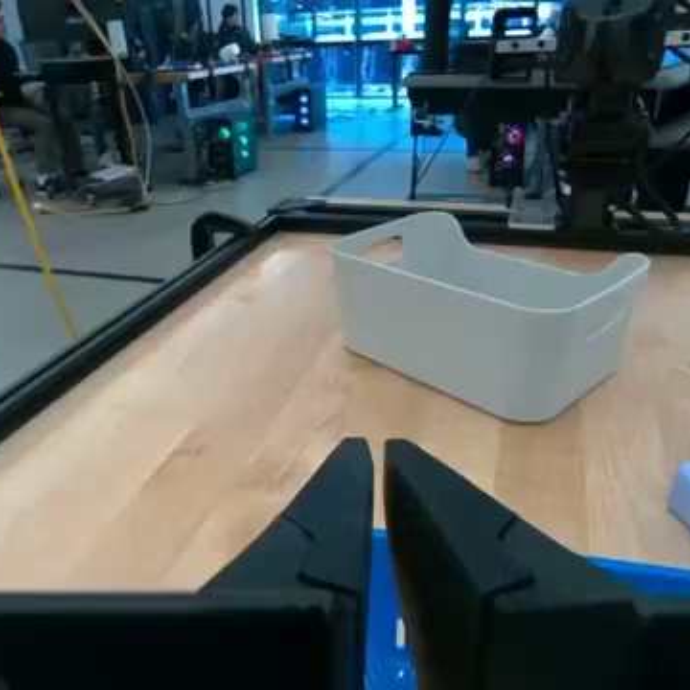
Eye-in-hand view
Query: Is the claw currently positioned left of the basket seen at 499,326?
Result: yep
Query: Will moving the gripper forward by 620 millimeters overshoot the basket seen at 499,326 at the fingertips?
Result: yep
